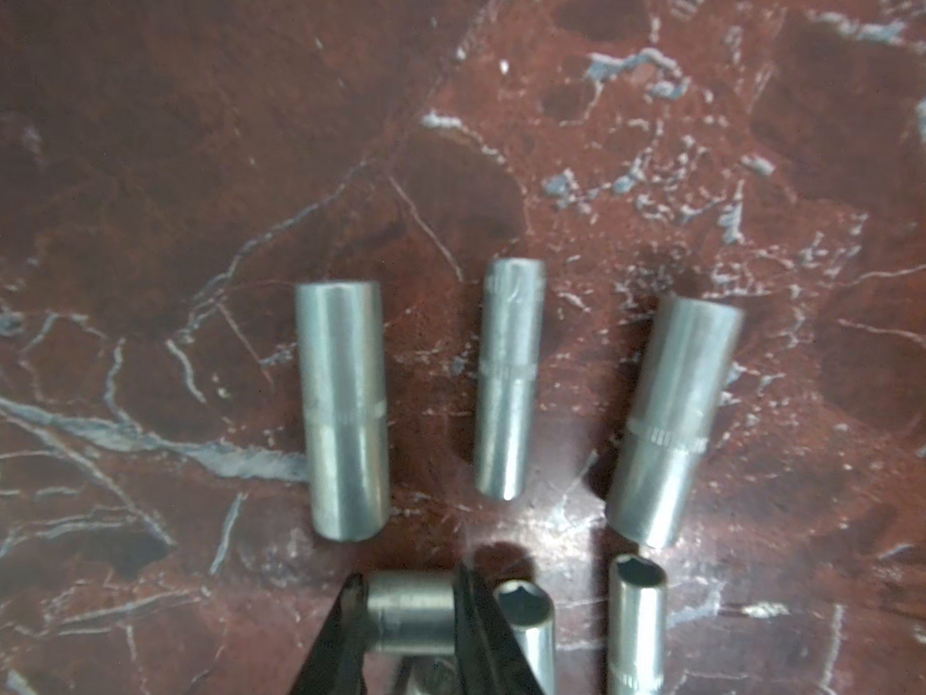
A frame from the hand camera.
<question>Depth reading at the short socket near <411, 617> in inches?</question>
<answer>Roughly 3.6 inches</answer>
